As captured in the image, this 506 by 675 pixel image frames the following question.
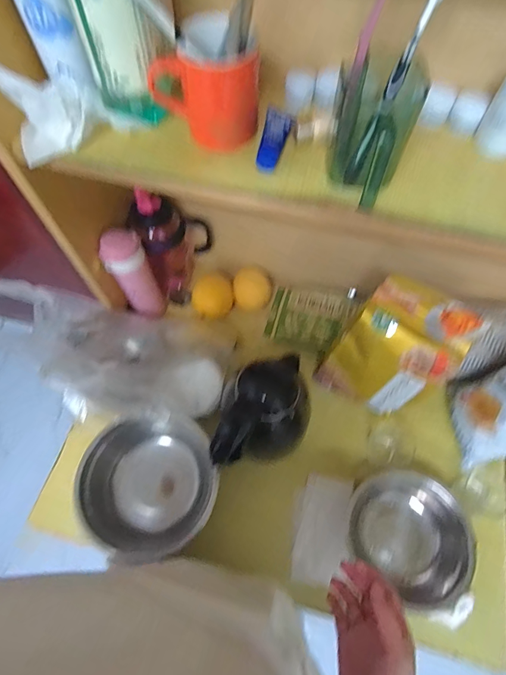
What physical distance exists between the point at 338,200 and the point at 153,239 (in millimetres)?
419

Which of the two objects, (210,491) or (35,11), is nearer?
(35,11)

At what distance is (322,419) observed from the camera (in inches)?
27.74

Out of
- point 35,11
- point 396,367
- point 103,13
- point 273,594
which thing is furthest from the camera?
point 396,367

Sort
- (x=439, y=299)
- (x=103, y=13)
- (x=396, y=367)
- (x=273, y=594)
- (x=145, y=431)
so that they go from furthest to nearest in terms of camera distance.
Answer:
(x=145, y=431), (x=396, y=367), (x=439, y=299), (x=273, y=594), (x=103, y=13)

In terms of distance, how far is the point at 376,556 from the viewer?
2.121 ft

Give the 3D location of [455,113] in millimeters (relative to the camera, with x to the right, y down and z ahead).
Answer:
(233, -258, 435)

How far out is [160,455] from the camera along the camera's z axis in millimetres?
689

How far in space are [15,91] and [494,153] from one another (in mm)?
523

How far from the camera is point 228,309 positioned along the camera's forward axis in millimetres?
808

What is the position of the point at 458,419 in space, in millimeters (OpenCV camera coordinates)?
(365, 146, 668)

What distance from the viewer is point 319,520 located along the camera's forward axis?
66.7 cm

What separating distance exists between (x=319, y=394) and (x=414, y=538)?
0.285 meters

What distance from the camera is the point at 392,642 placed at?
343 mm

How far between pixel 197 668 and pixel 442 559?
51.1 centimetres

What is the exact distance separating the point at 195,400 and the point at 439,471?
0.478m

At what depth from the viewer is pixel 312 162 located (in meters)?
0.424

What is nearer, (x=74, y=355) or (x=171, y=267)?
(x=74, y=355)

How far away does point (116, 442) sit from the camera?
2.214ft

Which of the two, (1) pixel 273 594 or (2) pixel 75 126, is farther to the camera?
(1) pixel 273 594

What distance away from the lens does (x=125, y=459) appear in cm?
70.0

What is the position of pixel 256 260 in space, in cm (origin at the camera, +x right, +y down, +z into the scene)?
(0.8, -18.7, 91.3)

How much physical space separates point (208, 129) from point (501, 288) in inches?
24.72
